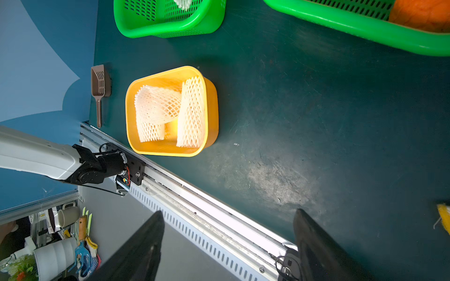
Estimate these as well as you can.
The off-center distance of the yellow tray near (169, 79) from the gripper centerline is 0.13 meters to the left.
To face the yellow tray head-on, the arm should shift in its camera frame up.
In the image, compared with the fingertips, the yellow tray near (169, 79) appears higher.
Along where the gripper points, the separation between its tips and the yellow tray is 0.30 meters.
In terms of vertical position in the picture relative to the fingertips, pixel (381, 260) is further down.
